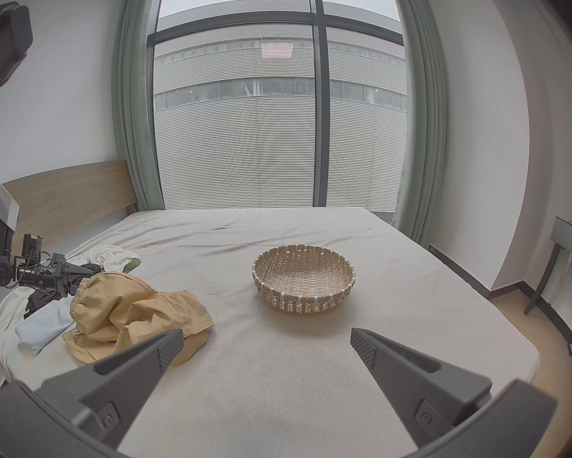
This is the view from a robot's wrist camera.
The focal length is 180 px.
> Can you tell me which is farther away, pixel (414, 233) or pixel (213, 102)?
Pixel (414, 233)
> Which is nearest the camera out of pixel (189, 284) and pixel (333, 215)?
Pixel (189, 284)
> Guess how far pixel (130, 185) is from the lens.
Around 1.22 m
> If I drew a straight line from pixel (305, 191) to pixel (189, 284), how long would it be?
Around 1.23 m
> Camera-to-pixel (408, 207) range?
Around 1.38 m
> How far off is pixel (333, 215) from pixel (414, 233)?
Around 0.86 m
